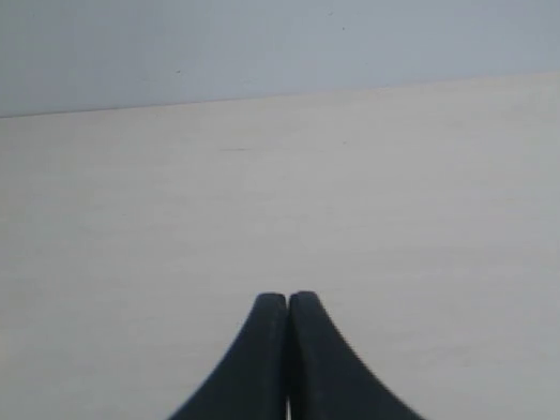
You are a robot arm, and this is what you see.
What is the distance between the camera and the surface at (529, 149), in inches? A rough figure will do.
21
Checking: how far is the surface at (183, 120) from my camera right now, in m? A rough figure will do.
0.64
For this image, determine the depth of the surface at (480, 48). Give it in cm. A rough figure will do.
66
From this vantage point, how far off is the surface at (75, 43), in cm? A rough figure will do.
64
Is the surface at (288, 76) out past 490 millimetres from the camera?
yes
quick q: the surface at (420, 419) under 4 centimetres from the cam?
no
